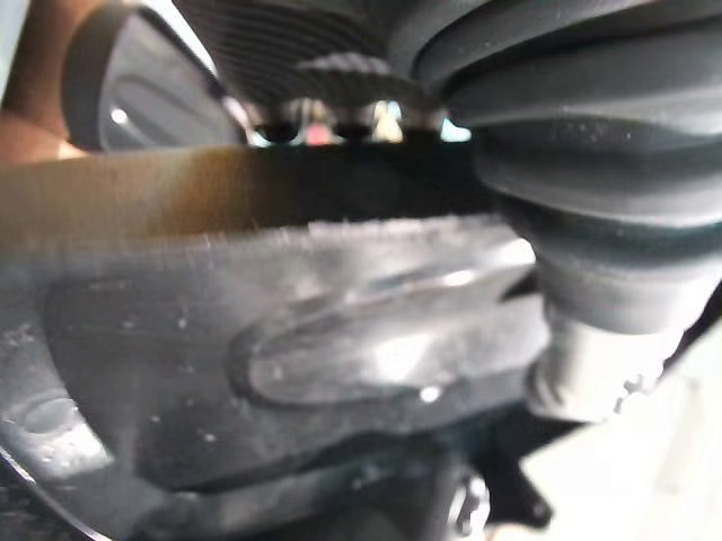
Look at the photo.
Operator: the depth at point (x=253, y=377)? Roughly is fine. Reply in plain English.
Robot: 12 centimeters, roughly.
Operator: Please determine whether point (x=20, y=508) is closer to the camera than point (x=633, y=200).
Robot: no
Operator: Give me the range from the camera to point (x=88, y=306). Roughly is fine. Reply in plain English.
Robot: About 7 centimeters.
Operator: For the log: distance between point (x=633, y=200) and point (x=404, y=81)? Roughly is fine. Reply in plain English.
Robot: The distance is about 6 centimeters.
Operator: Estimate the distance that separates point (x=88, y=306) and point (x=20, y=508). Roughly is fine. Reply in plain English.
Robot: ~14 centimeters
